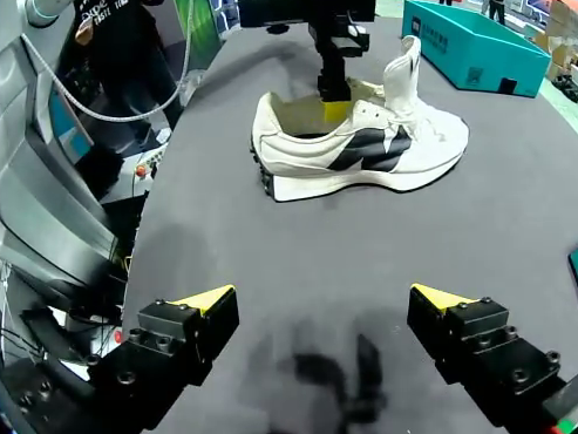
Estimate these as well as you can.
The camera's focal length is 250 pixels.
### Tell me the distance from the camera to the point at column 502, row 212. Report lengths in cm. No need to be exact. Say it as you would aloud.
Twenty-four centimetres.

### So is the shoe at column 354, row 155 further from the camera than 40 centimetres, would you say?
No.

### What distance is the point at column 330, row 320 from the camera at (cm)? No need to be exact. Say it as you would aloud.
Twenty-two centimetres.

### Checking: how far is the point at column 330, row 320 from the point at column 249, row 241 (cm)? No need to be exact. Say it as you would aloud.
Thirteen centimetres.

### Give the depth of the point at column 249, row 241 relative to the camera. Report lengths in cm. No need to be exact. Say it as you would aloud.
Twenty-nine centimetres.

### Quick one: depth of the point at column 298, row 15 (cm)? No need to be exact. Say it as you would aloud.
Fifteen centimetres.

### Which is the closer of the two, the point at column 231, row 393 or the point at column 409, row 249?
The point at column 231, row 393.

